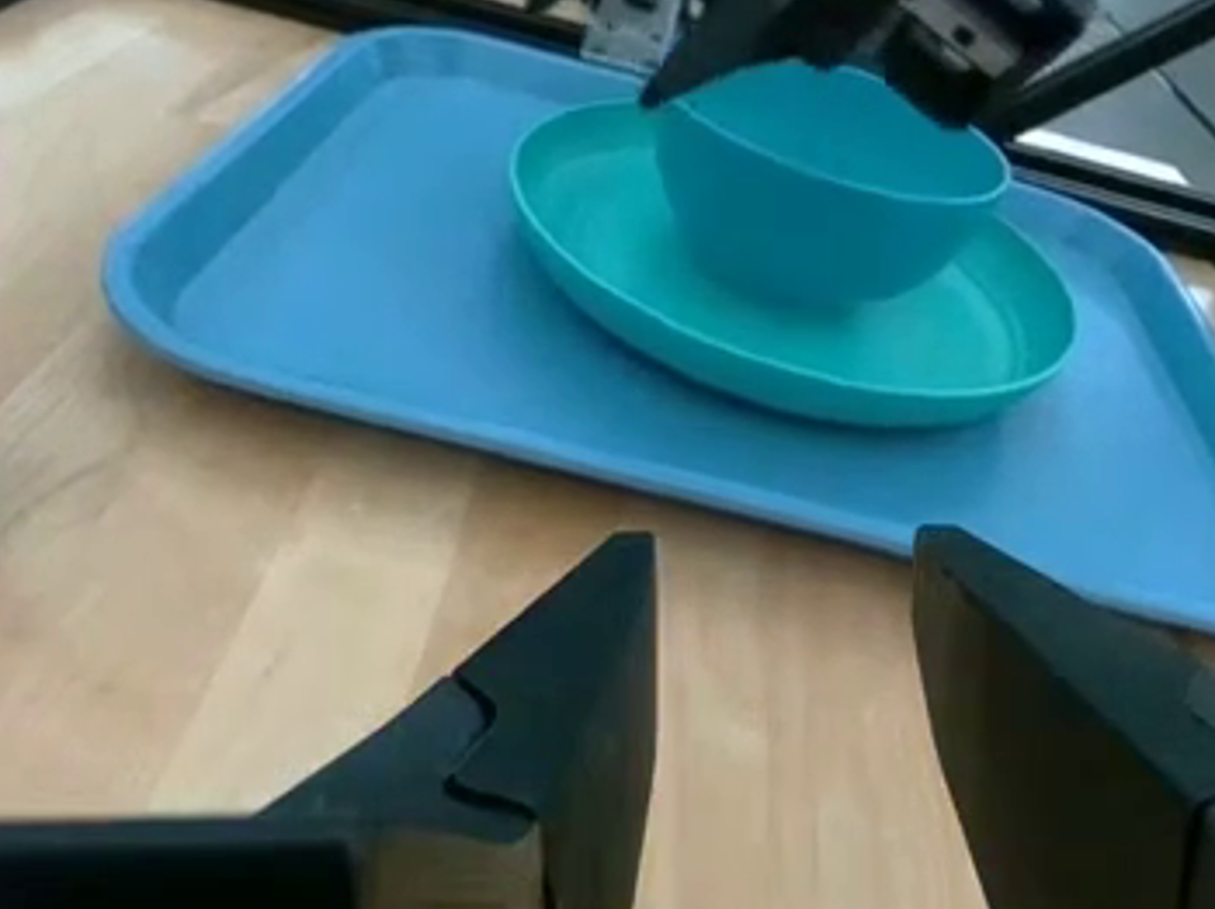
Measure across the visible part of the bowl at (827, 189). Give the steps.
Real size ≈ 14.1 cm
Edges: (674, 224), (985, 136)
Size in the image = sqrt((985 - 674)^2 + (224 - 136)^2) = 323 px
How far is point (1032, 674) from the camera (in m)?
0.078
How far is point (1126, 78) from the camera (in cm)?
63.9
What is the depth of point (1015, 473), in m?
0.434
